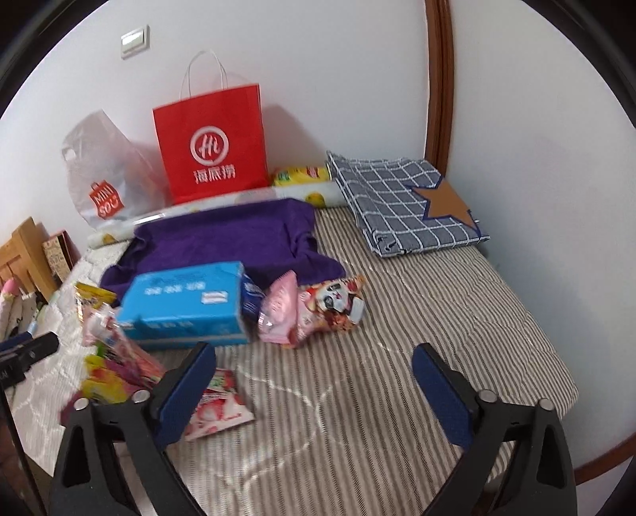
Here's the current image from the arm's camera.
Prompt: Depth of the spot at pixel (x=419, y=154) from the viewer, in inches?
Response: The spot at pixel (x=419, y=154) sits about 24.1 inches away.

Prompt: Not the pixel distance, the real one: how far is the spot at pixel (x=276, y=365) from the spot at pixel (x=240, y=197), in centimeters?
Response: 34.9 centimeters or so.

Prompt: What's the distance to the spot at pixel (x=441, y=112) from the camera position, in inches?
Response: About 19.3 inches from the camera.

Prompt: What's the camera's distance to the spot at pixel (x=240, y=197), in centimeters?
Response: That's 45.6 centimeters.

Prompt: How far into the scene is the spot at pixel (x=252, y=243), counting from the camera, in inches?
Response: Estimated at 15.7 inches.

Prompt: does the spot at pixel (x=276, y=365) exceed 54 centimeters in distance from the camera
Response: no

